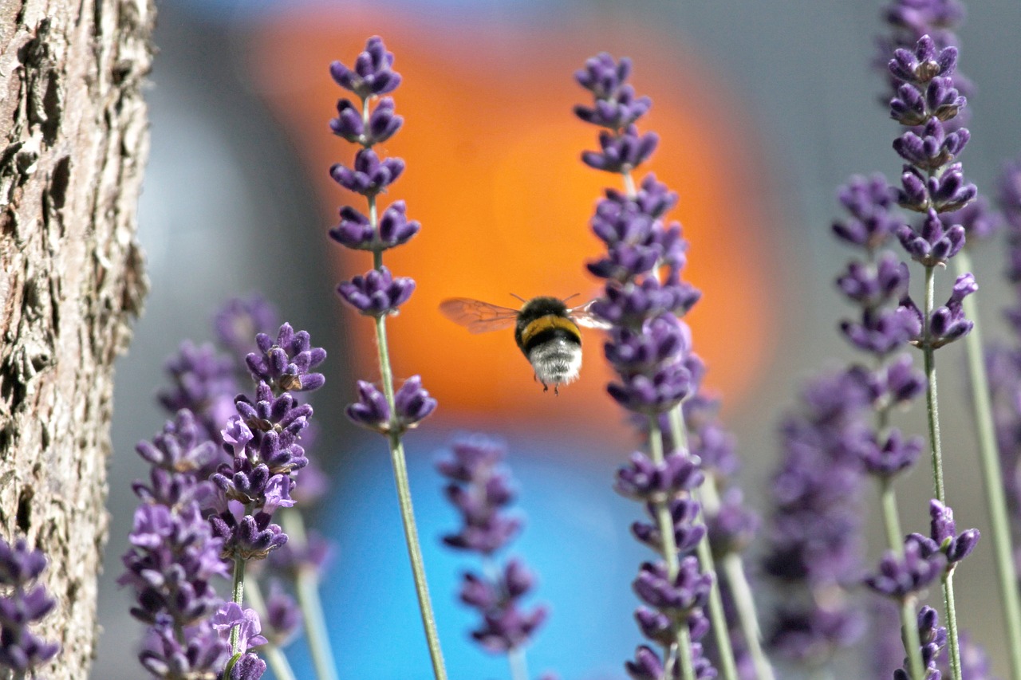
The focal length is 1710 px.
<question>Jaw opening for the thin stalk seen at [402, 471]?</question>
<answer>0.1 inches</answer>
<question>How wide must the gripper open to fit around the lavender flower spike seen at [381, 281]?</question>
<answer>0.5 inches</answer>
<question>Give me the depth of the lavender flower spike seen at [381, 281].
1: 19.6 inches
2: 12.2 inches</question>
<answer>2</answer>
